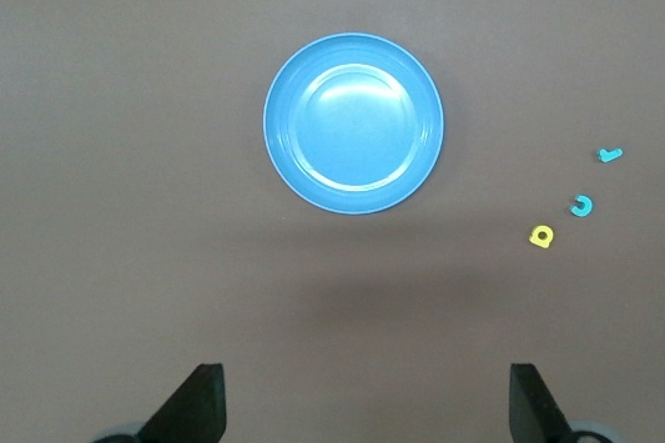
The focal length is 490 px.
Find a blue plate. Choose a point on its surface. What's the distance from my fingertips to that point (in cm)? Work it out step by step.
Where the fingertips would meet: pixel (369, 374), depth: about 16.4 cm
Blue plate: pixel (352, 117), depth: about 54.7 cm
Forward = object depth - fingertip depth = 54.7 - 16.4 = 38.3 cm
Right of the fingertips: about -4.3 cm
Down from the fingertips: about -14.5 cm
Straight-line distance = sqrt(forward^2 + right^2 + down^2) = sqrt(38.3^2 + (-4.3)^2 + (-14.5)^2) = 41.2 cm
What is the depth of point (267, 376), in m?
0.599
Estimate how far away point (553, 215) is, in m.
0.575
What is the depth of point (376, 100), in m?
0.544
